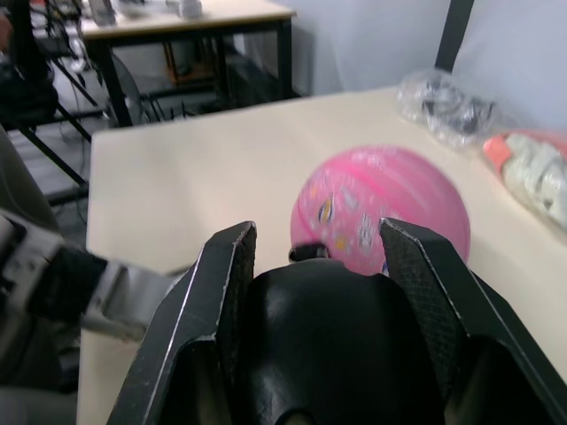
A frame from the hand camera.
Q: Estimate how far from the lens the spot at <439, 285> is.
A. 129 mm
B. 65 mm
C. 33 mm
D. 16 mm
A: B
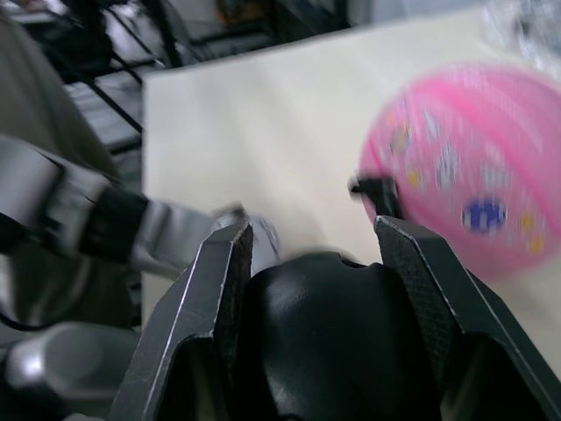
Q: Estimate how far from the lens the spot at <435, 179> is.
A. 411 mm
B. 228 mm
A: B
